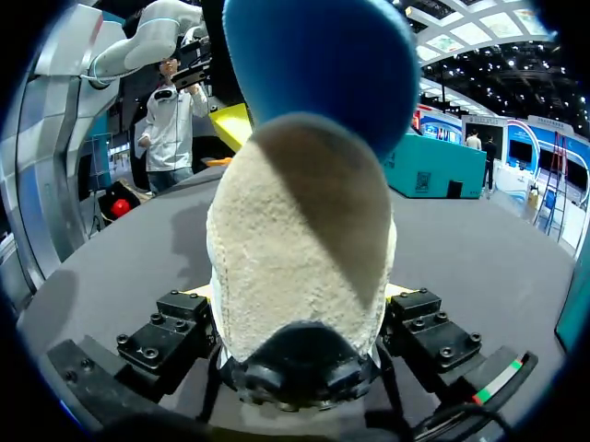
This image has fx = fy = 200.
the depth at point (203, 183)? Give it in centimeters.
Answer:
51 cm
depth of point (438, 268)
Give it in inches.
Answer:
6 in
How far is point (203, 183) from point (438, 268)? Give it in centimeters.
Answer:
56 cm
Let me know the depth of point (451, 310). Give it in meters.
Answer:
0.11 m
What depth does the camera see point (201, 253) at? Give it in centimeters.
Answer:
20 cm
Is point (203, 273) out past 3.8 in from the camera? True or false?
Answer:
true
